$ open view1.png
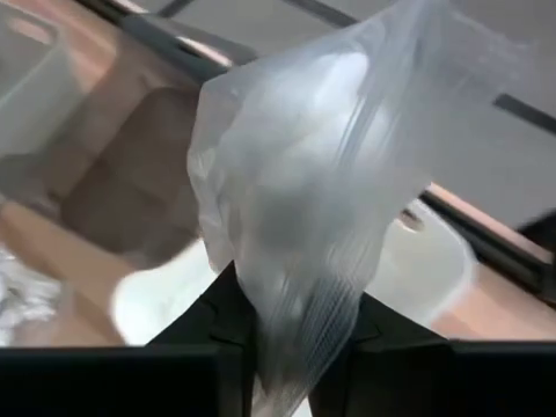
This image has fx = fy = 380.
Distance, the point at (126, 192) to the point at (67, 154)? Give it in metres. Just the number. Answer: 0.060
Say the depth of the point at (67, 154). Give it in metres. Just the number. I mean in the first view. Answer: 0.313
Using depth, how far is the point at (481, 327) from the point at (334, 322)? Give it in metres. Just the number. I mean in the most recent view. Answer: 0.282
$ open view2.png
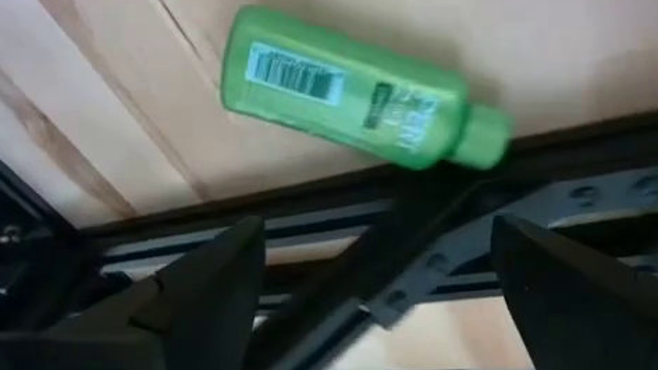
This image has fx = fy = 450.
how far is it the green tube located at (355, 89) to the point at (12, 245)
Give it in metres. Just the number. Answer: 0.218
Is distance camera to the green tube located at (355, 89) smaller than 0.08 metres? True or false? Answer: False.
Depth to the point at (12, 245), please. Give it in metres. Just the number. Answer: 0.252
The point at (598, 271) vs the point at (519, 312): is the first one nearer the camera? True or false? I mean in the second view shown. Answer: True.
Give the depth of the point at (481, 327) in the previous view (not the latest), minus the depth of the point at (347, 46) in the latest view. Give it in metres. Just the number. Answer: 0.159
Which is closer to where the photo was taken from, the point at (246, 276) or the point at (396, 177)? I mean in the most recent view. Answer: point at (246, 276)
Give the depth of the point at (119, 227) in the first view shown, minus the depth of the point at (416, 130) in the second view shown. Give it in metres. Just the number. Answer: 0.170
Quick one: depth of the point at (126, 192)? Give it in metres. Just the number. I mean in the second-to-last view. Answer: 0.336
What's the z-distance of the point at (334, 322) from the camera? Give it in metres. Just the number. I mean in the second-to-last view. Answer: 0.069
